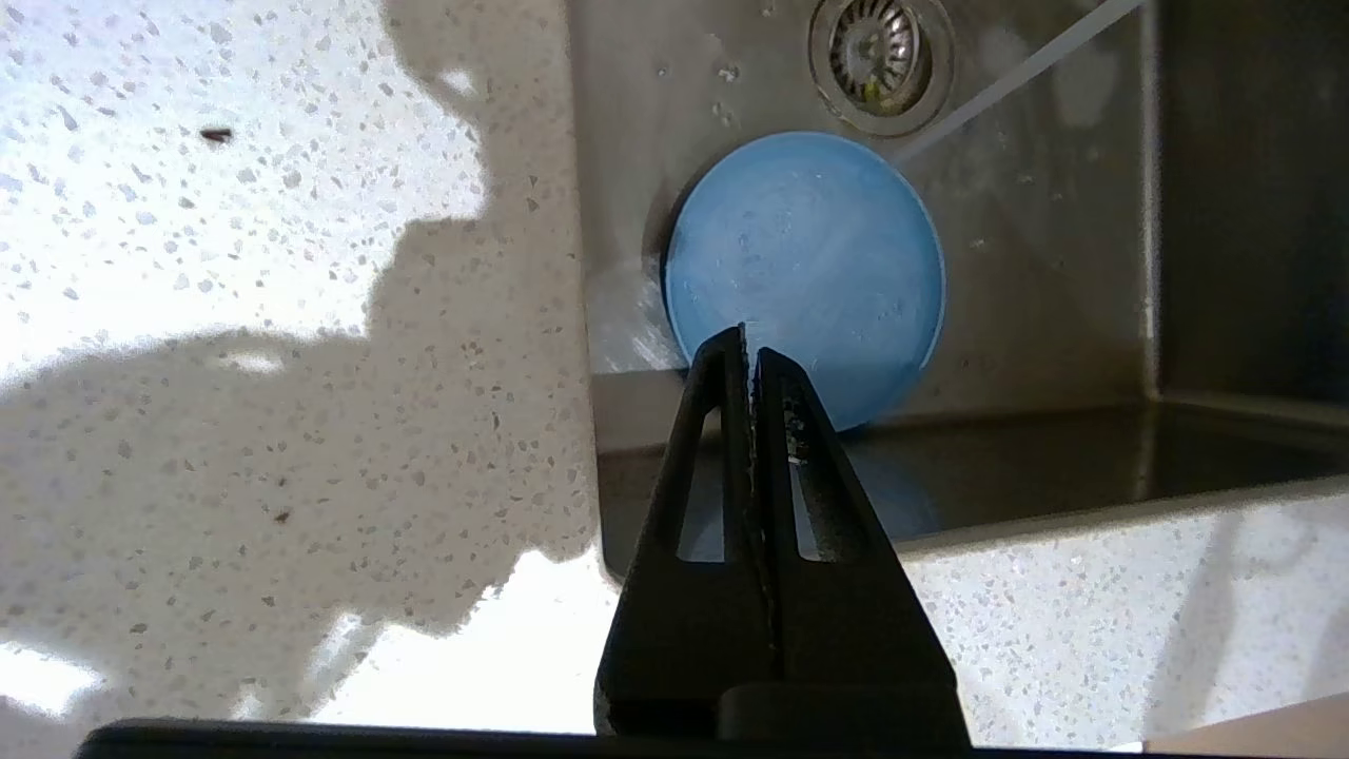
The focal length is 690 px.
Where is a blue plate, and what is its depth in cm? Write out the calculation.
Position in the image: (803, 256)
Opposite edges: (683, 209), (939, 330)
Span in the image = √((939 − 683)² + (330 − 209)²) = 283 px
True span ≈ 19.8 cm
Distance = focal length × true span / span in the image = 690 × 19.8 / 283 = 48.3 cm
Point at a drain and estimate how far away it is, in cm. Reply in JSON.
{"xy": [882, 61], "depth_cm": 49.8}
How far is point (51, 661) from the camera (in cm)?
19.2
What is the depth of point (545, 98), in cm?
22.4
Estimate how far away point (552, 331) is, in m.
0.226
